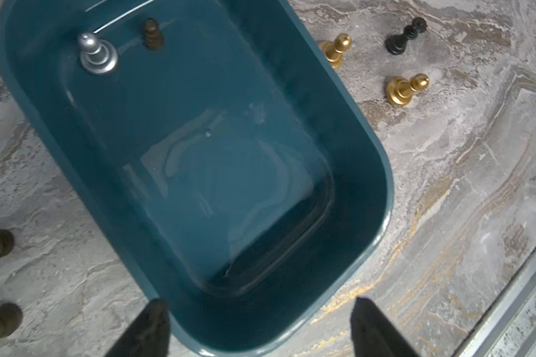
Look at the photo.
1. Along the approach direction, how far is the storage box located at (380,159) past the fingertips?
The storage box located at (380,159): 121 mm.
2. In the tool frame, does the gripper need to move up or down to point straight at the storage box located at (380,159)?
It's down in the gripper's frame.
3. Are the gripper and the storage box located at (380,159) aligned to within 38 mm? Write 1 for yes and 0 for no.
0
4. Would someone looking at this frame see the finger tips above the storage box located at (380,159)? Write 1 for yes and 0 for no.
0.
